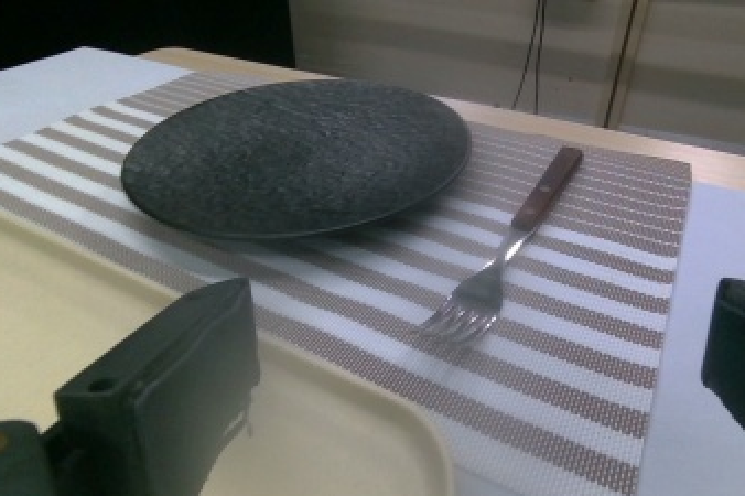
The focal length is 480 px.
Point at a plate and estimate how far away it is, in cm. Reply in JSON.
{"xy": [298, 159], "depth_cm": 31.2}
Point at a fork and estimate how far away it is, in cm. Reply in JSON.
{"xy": [463, 318], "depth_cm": 21.2}
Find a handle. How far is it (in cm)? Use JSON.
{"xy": [527, 217], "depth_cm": 25.9}
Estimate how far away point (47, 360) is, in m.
0.190
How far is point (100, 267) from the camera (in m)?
0.221
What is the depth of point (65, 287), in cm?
22.2
